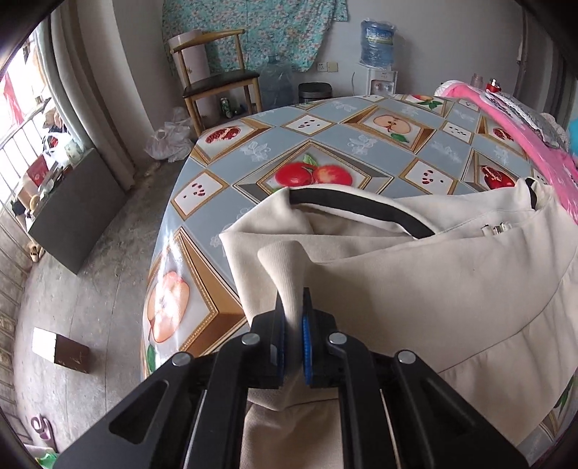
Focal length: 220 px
### How far does the fruit-patterned desk located at (361, 144) lie from the point of view of this shot?
The depth is 10.7 in.

### Please identify which of the surface at (122, 329) and the surface at (140, 99) is nearest the camera.
Closer: the surface at (122, 329)

### How far does the surface at (138, 248) lie from the point of view of this shot?
Maybe 31.6 in.

### Tell me the distance from the viewpoint to the surface at (443, 358).
3.8 in from the camera.

### What depth would a depth sensor at the camera report for the surface at (356, 159)?
Roughly 9.9 in.

### Quick one: the surface at (293, 82) nearer the lens than the surface at (358, 262)?
no

### Determine the distance from the surface at (356, 159) to the fruit-patterned desk located at (361, 144).
Roughly 1.6 in.

